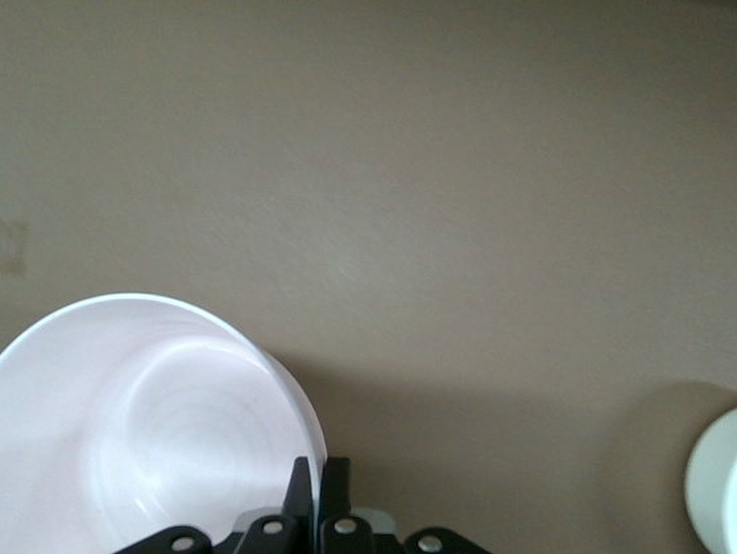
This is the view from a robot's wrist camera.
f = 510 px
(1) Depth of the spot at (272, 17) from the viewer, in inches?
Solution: About 11.4 inches.
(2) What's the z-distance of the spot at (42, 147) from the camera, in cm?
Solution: About 27.4 centimetres.
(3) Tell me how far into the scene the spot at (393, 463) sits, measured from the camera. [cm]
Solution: About 27.6 centimetres.
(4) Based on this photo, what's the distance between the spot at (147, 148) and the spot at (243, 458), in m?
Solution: About 0.182 metres.
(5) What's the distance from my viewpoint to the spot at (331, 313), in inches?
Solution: About 11.0 inches.
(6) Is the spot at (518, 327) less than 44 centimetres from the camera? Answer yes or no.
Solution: Yes.
